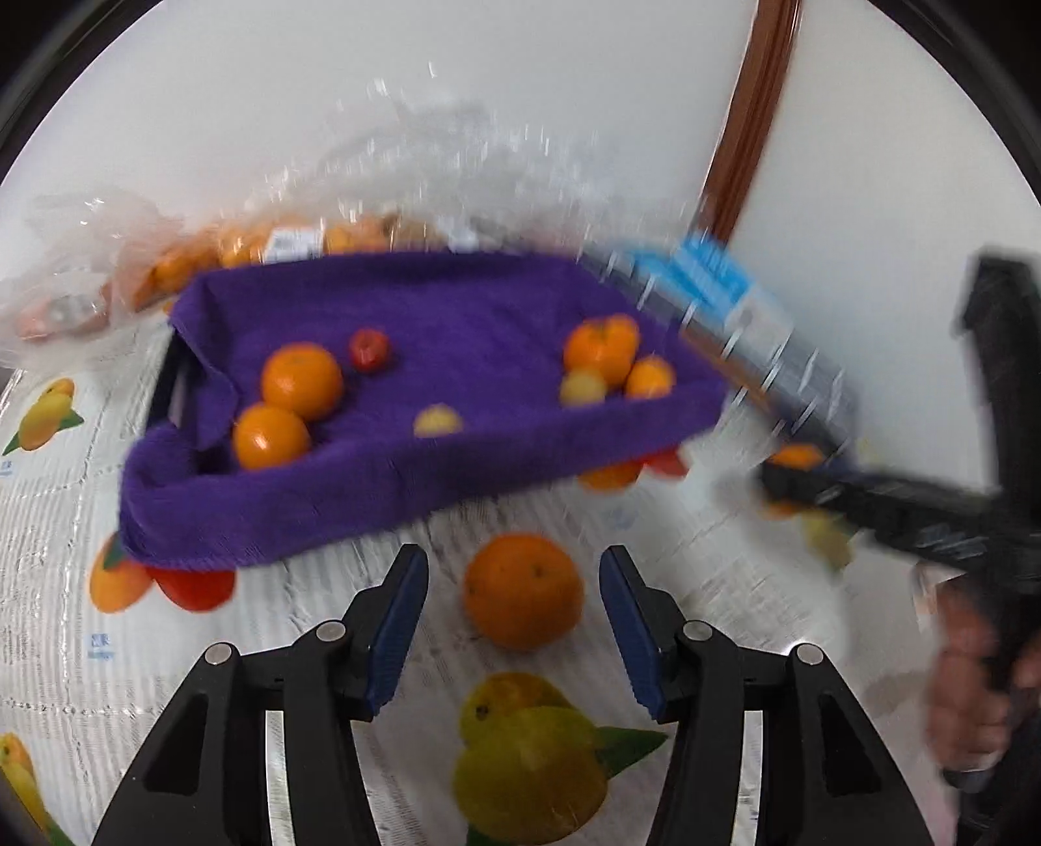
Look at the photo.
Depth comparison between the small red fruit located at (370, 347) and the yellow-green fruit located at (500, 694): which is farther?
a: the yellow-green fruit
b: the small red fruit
b

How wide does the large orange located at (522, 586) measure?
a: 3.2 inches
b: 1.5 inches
b

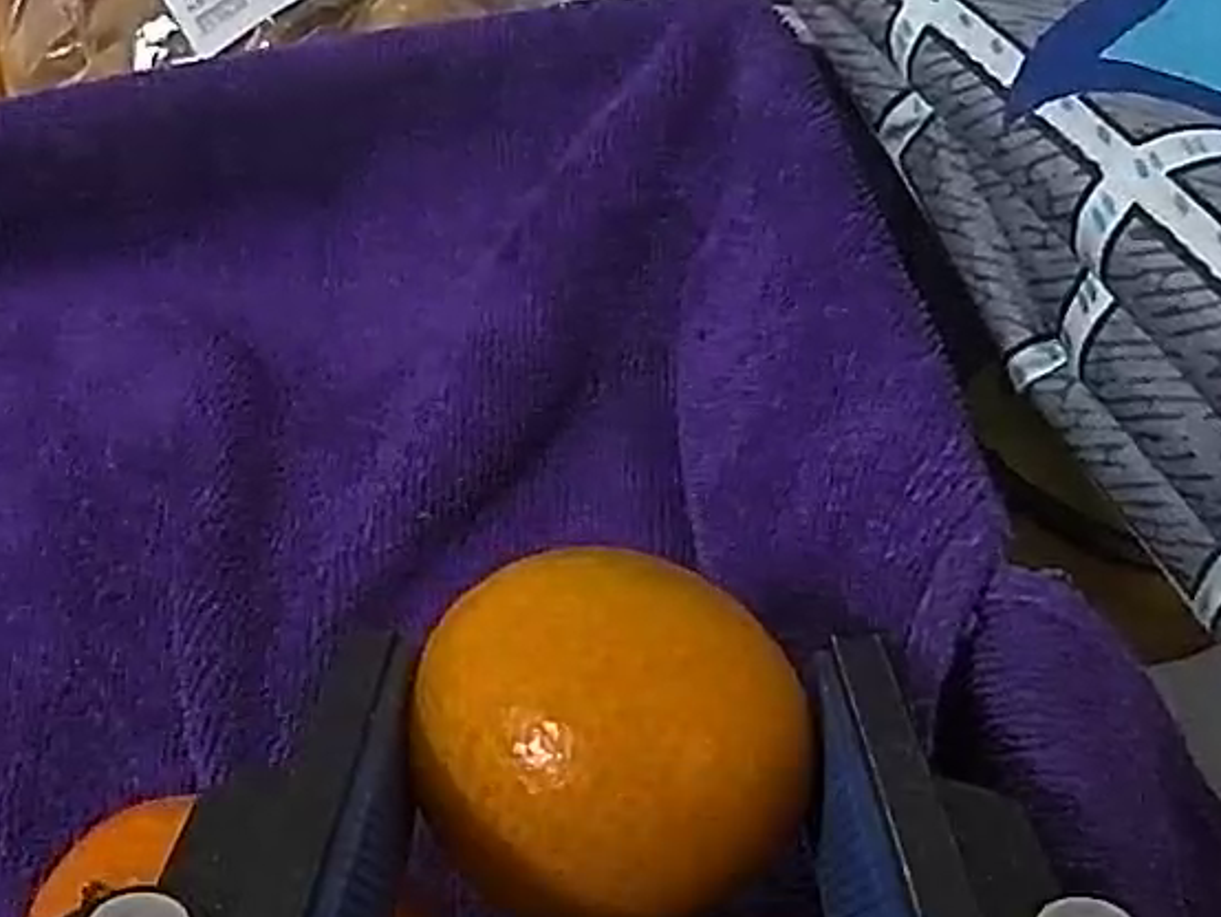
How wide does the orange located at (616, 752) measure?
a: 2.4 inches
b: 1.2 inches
b

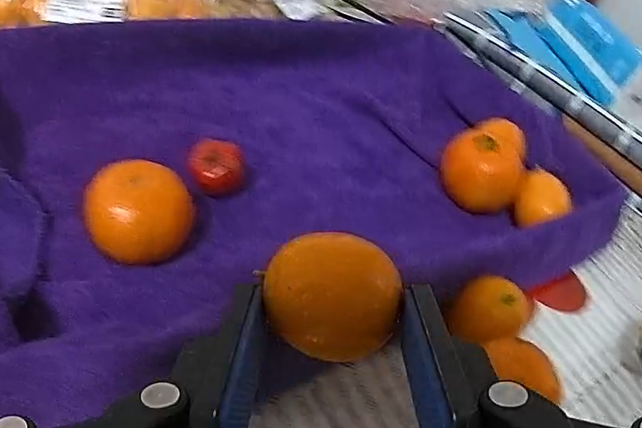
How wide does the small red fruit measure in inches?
1.0 inches

